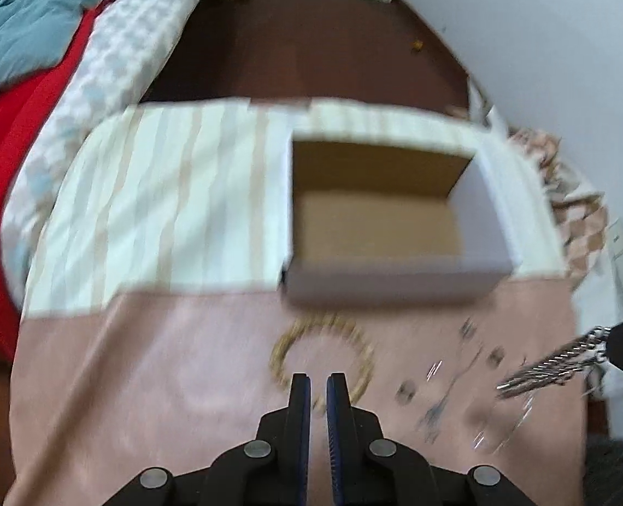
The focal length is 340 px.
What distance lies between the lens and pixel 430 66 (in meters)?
1.328

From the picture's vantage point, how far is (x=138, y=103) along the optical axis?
0.457 metres

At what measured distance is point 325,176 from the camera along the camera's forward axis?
1.002ft

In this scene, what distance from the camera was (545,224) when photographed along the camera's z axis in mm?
339

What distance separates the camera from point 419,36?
1.497 m

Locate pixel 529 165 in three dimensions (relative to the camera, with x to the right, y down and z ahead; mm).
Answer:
(288, -127, 371)

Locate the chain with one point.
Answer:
(548, 362)

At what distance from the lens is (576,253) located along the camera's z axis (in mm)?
596

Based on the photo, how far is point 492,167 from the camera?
0.366 metres

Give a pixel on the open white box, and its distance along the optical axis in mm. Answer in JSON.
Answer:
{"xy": [379, 219], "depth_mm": 311}

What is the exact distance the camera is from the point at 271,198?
309 mm

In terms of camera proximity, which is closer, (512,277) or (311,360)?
(311,360)

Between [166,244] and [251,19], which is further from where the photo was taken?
[251,19]

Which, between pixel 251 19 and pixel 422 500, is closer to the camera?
pixel 422 500

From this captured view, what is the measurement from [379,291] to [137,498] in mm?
225

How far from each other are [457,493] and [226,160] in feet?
1.078

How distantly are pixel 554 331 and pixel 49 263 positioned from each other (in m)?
0.517

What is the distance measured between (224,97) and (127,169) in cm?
88.5

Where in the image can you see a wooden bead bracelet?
(322, 356)

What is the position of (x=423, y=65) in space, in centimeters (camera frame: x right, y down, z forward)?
(50.7, -88.4, 132.2)
